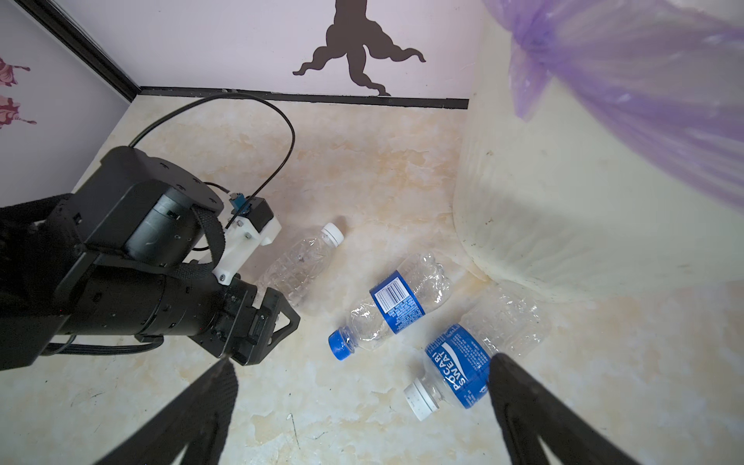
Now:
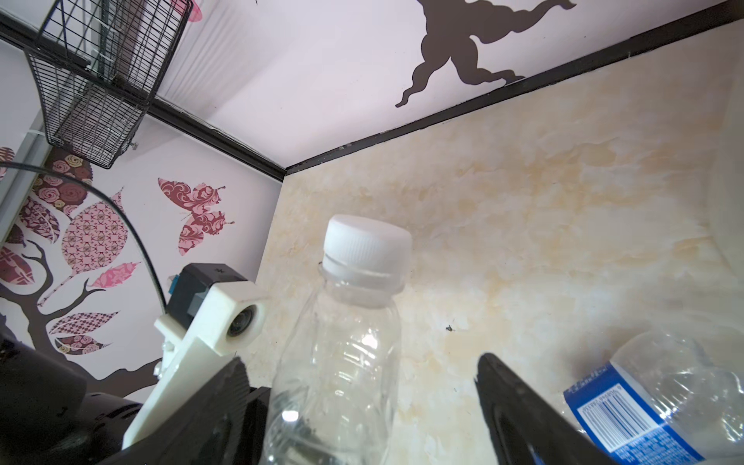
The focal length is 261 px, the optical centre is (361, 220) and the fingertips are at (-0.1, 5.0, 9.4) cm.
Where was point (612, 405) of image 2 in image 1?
[392, 288]
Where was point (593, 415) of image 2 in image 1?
[381, 295]
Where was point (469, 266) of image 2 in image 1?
[326, 215]
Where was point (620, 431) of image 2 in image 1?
[392, 301]
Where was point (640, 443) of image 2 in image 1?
[400, 305]
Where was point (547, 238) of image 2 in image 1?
[380, 203]
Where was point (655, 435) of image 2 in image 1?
[406, 300]
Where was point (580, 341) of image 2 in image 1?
[384, 266]
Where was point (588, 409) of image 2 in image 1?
[379, 293]
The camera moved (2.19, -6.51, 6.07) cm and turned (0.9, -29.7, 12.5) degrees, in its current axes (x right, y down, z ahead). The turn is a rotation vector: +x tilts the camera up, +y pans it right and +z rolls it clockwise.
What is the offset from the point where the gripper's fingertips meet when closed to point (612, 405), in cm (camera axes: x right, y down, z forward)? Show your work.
Match in image 1: (392, 288)
Lens distortion: small
With the camera's turn undone = (392, 288) rotated by (-0.9, 29.7, -12.5) degrees = (574, 282)
Parallax in y = 282 - 405 = -123 px
Pixels from centre = 282 - 220 = 62 px
Depth = (focal length * move down - pixels from centre * move ahead) / parallax = (261 * (-6.51) - 62 * 6.07) / (-123) = (-1699.11 - 376.34) / (-123) = -2075.45 / (-123) = 16.9 cm
Right of the camera: about 16.3 cm
Down from the camera: about 11.2 cm
From the fingertips = (right, down, depth) - fingertips = (16.3, 11.2, 16.9) - (-0.1, 5.0, 9.4) = (16.4, 6.2, 7.5) cm
Between the fingers? no
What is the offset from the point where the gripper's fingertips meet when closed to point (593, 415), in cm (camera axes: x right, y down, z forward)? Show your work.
Match in image 1: (381, 295)
Lens distortion: small
With the camera's turn undone = (381, 295) rotated by (-0.9, 29.7, -12.5) degrees = (559, 292)
Parallax in y = 292 - 415 = -123 px
Pixels from centre = 292 - 220 = 72 px
Depth = (focal length * move down - pixels from centre * move ahead) / parallax = (261 * (-6.51) - 72 * 6.07) / (-123) = (-1699.11 - 437.04) / (-123) = -2136.15 / (-123) = 17.4 cm
Right of the camera: about 15.5 cm
Down from the camera: about 12.2 cm
From the fingertips = (right, down, depth) - fingertips = (15.5, 12.2, 17.4) - (-0.1, 5.0, 9.4) = (15.6, 7.2, 8.0) cm
Between the fingers? no
